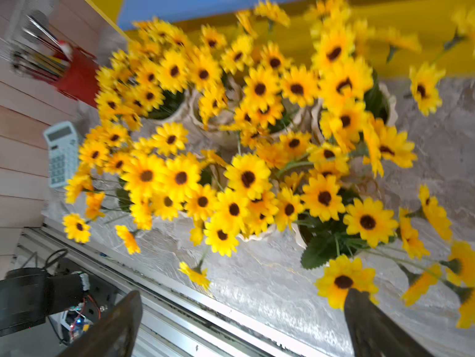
1. The gripper tips — how far from the bloom at (369,221) (cm)?
11.8 centimetres.
